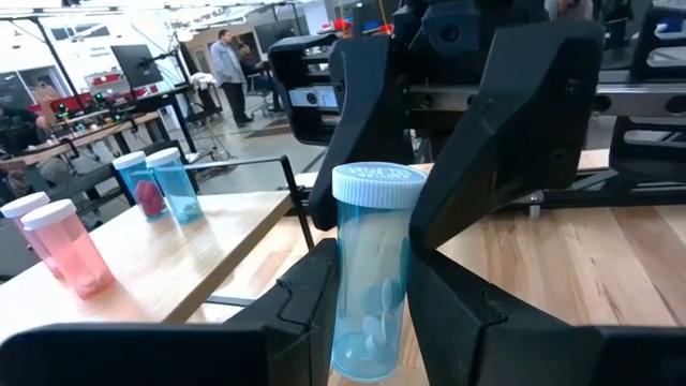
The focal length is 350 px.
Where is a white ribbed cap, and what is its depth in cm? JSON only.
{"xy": [379, 186], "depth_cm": 9.0}
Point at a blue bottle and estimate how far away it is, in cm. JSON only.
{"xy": [163, 161], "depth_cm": 28.2}
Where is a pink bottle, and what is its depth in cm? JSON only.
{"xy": [54, 221], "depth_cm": 20.8}
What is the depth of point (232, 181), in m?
3.508
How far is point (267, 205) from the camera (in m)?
0.297
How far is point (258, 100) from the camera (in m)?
5.300
